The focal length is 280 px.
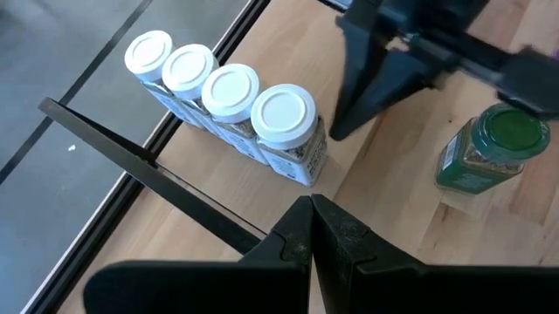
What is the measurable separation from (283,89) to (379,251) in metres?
0.150

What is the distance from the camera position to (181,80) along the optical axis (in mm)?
216

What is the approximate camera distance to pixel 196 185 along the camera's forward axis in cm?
30.3

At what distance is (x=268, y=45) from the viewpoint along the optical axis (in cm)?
34.8

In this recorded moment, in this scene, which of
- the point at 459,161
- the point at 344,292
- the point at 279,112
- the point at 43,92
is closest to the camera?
the point at 344,292

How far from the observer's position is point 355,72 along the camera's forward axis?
183mm

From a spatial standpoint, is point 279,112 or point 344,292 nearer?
point 344,292

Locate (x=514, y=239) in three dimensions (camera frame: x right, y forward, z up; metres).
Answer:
(0.221, 0.266, -0.076)

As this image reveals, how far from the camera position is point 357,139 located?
0.284 metres

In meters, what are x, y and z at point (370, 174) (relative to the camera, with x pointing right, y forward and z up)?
(0.099, 0.314, -0.017)

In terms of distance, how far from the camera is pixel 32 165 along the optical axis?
1.509m

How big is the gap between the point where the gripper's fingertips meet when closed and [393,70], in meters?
0.106

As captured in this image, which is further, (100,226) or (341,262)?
(100,226)

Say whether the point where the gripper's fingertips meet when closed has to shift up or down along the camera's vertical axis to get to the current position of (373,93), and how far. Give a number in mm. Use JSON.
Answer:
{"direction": "up", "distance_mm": 61}

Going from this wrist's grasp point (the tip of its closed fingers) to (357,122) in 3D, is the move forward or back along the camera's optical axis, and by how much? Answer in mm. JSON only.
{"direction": "forward", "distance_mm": 82}

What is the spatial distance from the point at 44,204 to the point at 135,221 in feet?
4.790

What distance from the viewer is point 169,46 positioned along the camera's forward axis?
9.12 inches

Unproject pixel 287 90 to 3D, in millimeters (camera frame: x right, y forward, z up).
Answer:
(4, 193, 47)

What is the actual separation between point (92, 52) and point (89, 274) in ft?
6.067

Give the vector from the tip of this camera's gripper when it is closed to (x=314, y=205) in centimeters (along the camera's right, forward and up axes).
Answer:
(0.1, -1.6, 0.4)

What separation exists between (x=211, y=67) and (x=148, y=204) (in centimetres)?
22.4

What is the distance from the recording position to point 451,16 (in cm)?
14.7

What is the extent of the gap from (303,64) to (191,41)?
4.776 ft

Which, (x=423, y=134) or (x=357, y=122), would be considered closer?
(x=357, y=122)

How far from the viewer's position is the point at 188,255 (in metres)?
0.325

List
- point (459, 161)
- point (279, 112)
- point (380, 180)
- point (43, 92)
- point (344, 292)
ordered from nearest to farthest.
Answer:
point (344, 292) < point (279, 112) < point (459, 161) < point (380, 180) < point (43, 92)

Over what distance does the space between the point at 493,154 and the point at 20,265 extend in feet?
6.040
